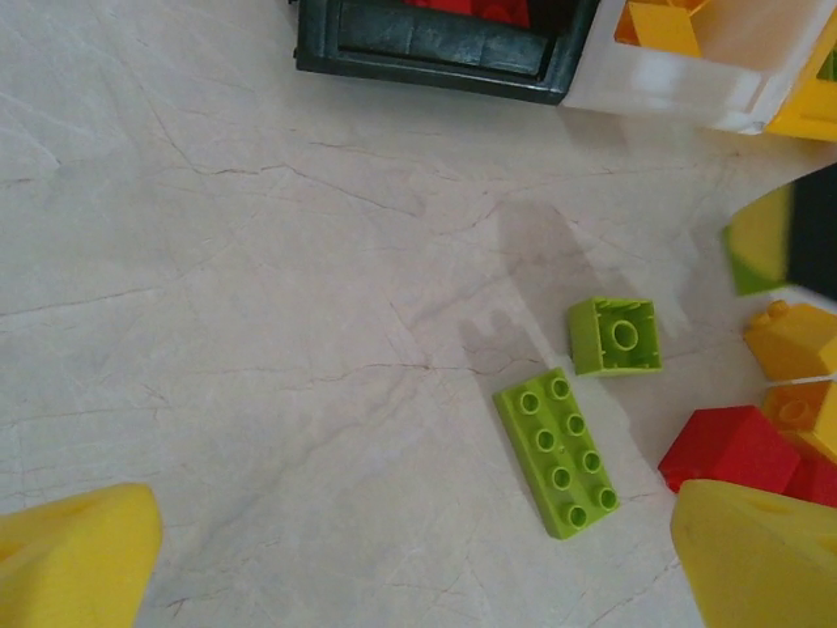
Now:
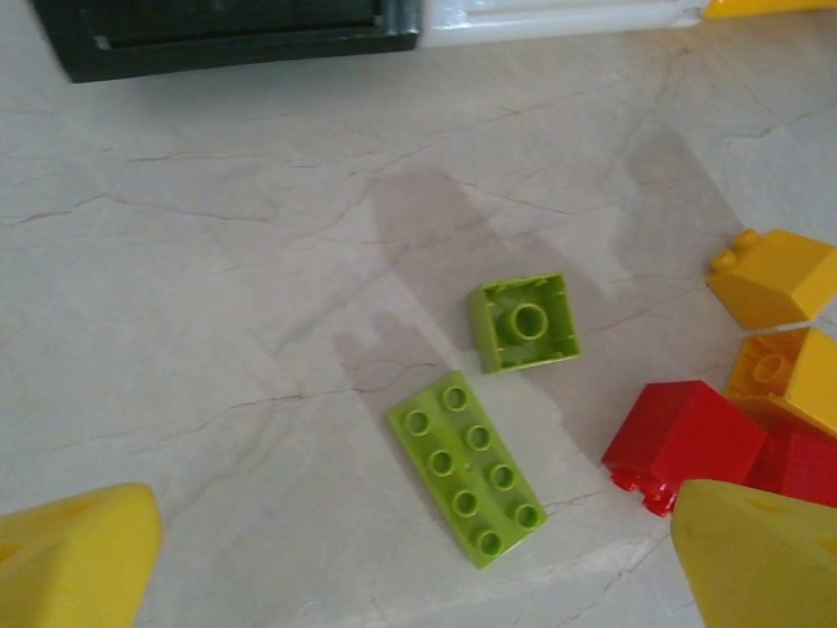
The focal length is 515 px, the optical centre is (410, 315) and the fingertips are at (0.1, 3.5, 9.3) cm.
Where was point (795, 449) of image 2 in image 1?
[820, 475]
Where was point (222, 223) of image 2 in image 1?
[379, 209]
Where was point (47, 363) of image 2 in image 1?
[219, 295]
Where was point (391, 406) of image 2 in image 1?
[500, 389]
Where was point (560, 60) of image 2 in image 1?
[646, 140]
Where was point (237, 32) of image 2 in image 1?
[434, 60]
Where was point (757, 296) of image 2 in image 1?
[788, 351]
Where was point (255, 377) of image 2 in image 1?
[392, 343]
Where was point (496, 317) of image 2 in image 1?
[601, 326]
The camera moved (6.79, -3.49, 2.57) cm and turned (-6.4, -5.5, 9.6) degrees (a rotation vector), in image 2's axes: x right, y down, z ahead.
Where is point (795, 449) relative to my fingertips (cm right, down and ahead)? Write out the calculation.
Same point in image 1: (820, 475)
Lens distortion: small
Corrected for the turn = (820, 475) rotated by (6.4, 5.5, -9.6) degrees = (915, 347)
Shift in x = 915 − 795 = 120 px
Pixels from centre = 915 − 410 = 505 px
Depth = (focal length × move right − pixels from centre × move ahead) / shift = (515 × 6.79 − 505 × 2.57) / 120 = (3496.85 − 1297.85) / 120 = 2199 / 120 = 18.3 cm
Right of the camera ≈ 13.9 cm
Down from the camera ≈ 4.8 cm
Offset = (right, down, depth) − fingertips = (13.9, 4.8, 18.3) − (0.1, 3.5, 9.3) = (13.8, 1.3, 9.0) cm
Would the fingertips close on that exact spot? no
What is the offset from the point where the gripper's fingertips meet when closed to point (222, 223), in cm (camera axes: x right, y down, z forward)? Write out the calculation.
Same point in image 1: (379, 209)
Lens distortion: small
Corrected for the turn = (379, 209) rotated by (6.4, 5.5, -9.6) degrees = (406, 151)
Shift in x = 406 − 222 = 184 px
Pixels from centre = 406 − 410 = -4 px
Depth = (focal length × move right − pixels from centre × move ahead) / shift = (515 × 6.79 − (-4) × 2.57) / 184 = (3496.85 − (-10.28)) / 184 = 3507.13 / 184 = 19.1 cm
Right of the camera = (x − centre x) × depth / focal length = (222 − 410) × 19.1 / 515 = -7.0 cm
Down from the camera = (y − centre y) × depth / focal length = (223 − 315) × 19.1 / 515 = -3.4 cm
Offset = (right, down, depth) − fingertips = (-7.0, -3.4, 19.1) − (0.1, 3.5, 9.3) = (-7.1, -6.9, 9.8) cm
Would the fingertips close on that exact spot? no
